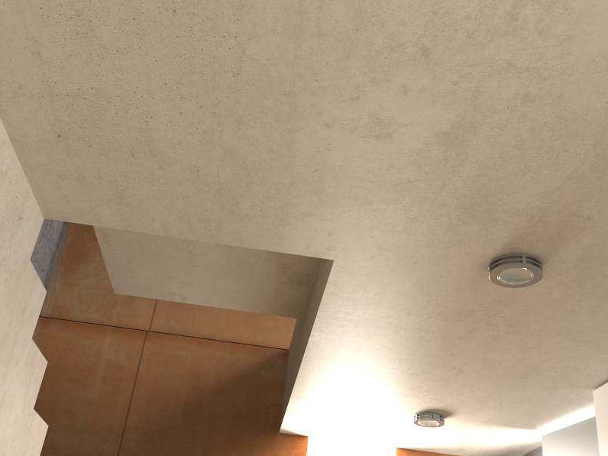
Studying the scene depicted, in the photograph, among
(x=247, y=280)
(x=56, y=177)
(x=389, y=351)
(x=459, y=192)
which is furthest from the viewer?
(x=247, y=280)

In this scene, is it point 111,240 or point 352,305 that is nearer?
point 352,305

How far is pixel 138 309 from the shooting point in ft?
16.2

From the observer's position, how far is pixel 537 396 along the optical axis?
3370 millimetres

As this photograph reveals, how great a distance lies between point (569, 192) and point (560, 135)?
26 cm

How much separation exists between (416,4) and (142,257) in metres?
2.11

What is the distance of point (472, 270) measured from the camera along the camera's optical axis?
7.61 feet

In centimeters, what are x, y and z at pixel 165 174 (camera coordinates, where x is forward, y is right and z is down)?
(201, -41, -16)

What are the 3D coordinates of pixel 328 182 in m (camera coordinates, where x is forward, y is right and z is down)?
(1.96, 0.07, -0.13)

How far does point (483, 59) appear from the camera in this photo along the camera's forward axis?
1.50m

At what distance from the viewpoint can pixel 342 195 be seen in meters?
2.01

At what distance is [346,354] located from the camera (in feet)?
10.3

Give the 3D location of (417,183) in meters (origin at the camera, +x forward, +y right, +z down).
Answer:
(1.92, 0.32, -0.13)

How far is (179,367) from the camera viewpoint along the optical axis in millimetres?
4652

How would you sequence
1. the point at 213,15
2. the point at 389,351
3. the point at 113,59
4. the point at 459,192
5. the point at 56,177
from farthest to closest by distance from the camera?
the point at 389,351 > the point at 56,177 > the point at 459,192 > the point at 113,59 > the point at 213,15

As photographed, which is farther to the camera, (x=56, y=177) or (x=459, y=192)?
(x=56, y=177)

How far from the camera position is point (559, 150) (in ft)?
5.69

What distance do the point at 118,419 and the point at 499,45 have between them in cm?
378

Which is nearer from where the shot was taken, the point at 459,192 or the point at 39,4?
the point at 39,4

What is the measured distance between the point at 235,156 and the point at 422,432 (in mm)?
2841

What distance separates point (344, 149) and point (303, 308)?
1.77m

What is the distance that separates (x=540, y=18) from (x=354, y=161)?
0.64 metres

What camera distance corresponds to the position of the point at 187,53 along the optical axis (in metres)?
1.58
